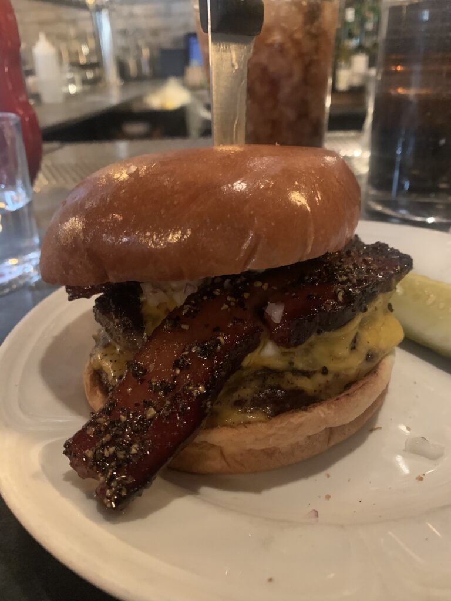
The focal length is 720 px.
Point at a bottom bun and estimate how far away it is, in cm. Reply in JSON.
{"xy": [276, 431], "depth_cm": 25.6}
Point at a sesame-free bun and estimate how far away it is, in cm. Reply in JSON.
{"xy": [202, 215], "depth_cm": 24.4}
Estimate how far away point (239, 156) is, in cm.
26.1
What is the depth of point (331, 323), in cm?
26.7
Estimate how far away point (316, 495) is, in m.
0.254
